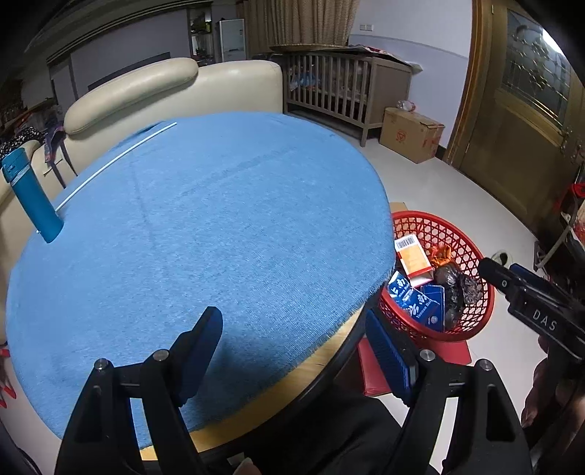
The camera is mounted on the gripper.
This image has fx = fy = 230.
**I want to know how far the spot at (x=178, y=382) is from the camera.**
6.1 centimeters

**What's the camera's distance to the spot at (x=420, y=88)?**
146.8 centimeters

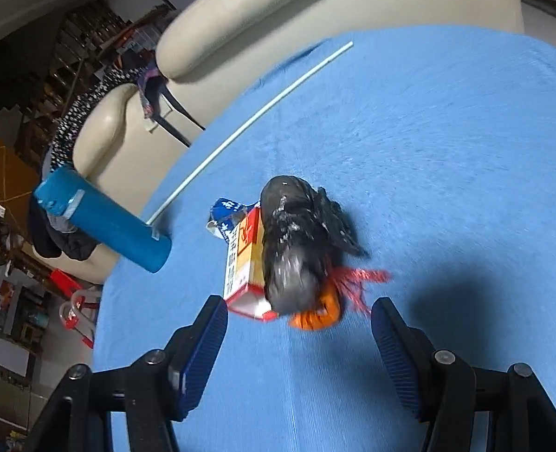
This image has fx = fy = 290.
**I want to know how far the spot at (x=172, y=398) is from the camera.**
6.7 centimeters

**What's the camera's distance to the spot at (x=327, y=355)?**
19.5 centimeters

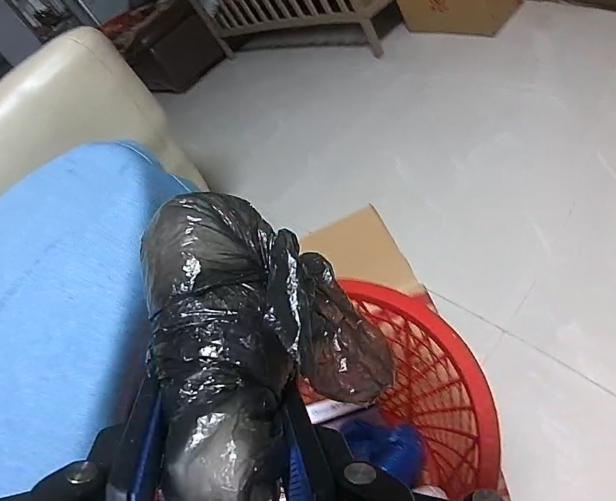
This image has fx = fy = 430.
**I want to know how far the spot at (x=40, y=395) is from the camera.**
24.8 centimeters

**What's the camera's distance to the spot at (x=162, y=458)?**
9.0 centimeters

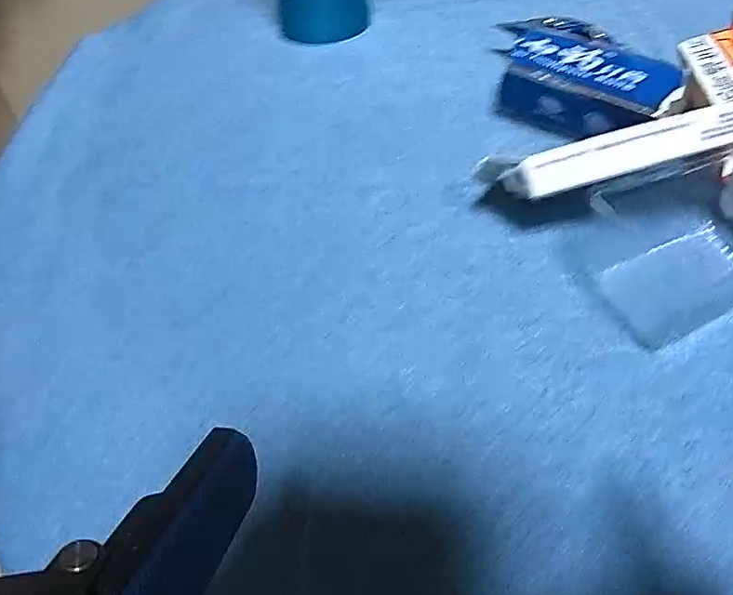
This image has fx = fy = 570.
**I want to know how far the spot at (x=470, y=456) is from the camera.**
17.0 centimeters

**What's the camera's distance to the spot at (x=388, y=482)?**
16.8 centimeters

